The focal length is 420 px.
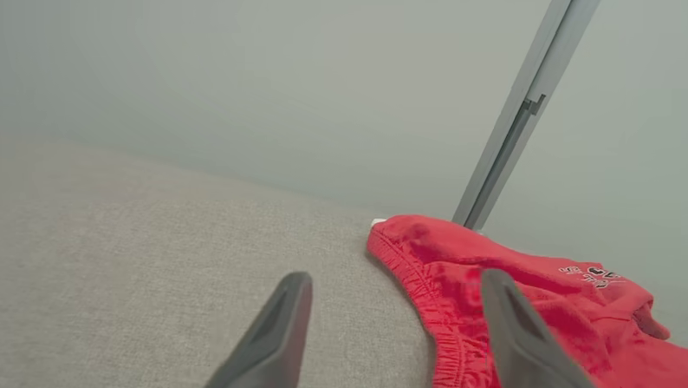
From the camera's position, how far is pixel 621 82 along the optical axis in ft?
2.169

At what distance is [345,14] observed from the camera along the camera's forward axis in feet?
1.994

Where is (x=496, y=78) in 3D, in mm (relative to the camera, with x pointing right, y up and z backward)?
(233, 176, -651)

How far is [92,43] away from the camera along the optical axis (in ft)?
2.014

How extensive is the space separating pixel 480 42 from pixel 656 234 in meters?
0.549

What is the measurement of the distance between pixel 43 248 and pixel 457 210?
614 mm

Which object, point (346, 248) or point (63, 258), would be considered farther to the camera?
point (346, 248)

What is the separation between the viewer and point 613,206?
0.756 m

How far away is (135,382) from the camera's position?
0.632ft

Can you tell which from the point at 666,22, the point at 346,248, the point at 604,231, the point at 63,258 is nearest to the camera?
the point at 63,258

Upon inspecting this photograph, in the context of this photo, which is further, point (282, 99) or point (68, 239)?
point (282, 99)

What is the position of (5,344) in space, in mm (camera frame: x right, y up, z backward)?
(-150, -67, -198)

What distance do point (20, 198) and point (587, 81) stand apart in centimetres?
72.2

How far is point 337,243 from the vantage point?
345 mm

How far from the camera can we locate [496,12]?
2.007ft

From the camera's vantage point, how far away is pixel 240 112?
2.163ft

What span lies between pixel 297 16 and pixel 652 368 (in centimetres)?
56.7

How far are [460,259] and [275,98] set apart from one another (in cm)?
43.4

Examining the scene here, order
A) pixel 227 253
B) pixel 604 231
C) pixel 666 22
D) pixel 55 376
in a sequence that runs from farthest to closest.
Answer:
pixel 604 231
pixel 666 22
pixel 227 253
pixel 55 376

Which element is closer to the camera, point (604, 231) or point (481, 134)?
point (481, 134)

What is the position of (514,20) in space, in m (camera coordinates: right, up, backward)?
(0.244, 0.249, -0.618)

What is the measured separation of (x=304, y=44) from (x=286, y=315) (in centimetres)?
58.3

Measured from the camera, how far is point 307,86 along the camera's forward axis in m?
0.647
